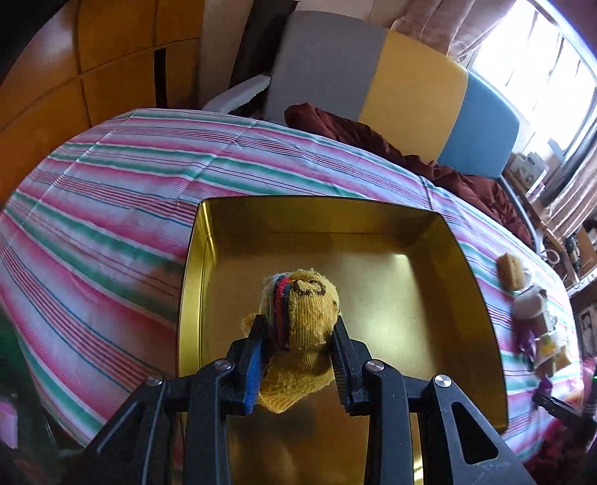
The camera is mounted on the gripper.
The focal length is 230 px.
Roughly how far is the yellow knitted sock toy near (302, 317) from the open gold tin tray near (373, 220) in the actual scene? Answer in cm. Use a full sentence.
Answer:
As the crow flies, the yellow knitted sock toy near (302, 317) to the open gold tin tray near (373, 220) is 18.3 cm.
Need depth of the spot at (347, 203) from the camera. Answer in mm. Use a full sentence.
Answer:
The spot at (347, 203) appears at a camera distance of 222 mm.
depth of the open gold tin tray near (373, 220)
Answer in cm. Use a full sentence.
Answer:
In this image, the depth of the open gold tin tray near (373, 220) is roughly 24.5 cm.
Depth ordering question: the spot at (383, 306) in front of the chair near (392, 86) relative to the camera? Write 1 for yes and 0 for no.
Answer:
1
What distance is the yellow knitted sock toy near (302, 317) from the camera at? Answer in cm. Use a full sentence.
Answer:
Relative to the camera, the yellow knitted sock toy near (302, 317) sits at a depth of 9.8 cm.
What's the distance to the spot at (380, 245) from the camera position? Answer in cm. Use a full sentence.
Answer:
From where the picture was taken, the spot at (380, 245) is about 25.9 cm away.
